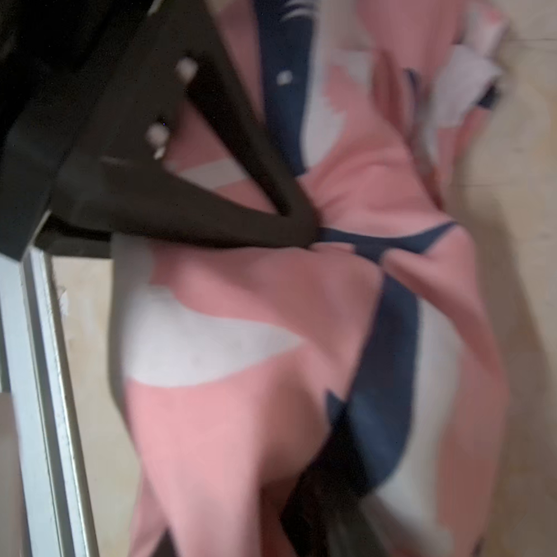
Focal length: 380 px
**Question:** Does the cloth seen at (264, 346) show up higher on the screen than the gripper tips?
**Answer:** yes

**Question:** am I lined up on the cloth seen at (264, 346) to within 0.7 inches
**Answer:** no

